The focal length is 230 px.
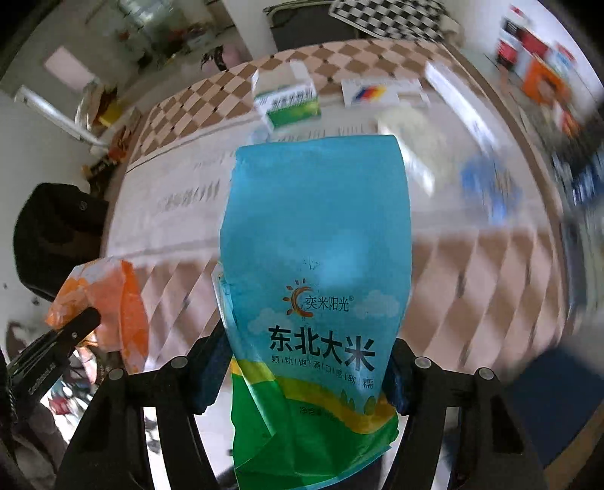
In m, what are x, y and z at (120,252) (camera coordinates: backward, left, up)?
(-0.359, 0.358, 0.004)

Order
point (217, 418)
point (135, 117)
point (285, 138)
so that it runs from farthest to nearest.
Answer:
point (135, 117) > point (285, 138) > point (217, 418)

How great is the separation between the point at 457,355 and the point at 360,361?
0.20m

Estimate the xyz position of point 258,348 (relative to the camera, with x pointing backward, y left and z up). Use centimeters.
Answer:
(-9.0, 1.7, -3.9)

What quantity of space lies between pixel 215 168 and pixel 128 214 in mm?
229

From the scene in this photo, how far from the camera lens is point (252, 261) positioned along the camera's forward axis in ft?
0.30

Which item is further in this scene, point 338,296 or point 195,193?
point 195,193

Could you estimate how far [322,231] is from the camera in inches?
3.44

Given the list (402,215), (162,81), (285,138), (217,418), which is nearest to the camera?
(402,215)

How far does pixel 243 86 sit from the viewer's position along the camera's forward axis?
0.38 metres

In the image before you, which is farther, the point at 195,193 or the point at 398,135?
the point at 195,193

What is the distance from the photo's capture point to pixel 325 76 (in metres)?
0.33

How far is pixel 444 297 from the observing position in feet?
0.71

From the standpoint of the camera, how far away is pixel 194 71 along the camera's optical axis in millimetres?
1860

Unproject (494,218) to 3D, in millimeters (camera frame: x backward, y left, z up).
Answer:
(-215, -245, 46)

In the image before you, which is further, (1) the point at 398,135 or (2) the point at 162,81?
(2) the point at 162,81

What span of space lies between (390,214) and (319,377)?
2.76 inches

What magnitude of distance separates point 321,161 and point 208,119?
41.2 centimetres

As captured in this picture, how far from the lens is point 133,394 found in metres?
0.06

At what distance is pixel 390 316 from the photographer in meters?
0.08

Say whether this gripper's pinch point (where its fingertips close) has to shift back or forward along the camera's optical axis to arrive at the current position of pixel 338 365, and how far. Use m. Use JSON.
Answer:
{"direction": "back", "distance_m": 0.047}

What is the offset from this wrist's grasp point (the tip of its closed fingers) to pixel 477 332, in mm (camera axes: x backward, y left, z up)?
(-66, -198, -51)

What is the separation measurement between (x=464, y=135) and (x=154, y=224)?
52.2cm

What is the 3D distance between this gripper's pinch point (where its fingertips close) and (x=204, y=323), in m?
0.20

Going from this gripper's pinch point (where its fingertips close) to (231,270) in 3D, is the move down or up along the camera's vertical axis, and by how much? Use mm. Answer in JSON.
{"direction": "up", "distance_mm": 30}

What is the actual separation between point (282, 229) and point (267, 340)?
4.5 cm

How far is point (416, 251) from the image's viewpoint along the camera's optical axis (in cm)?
23.5
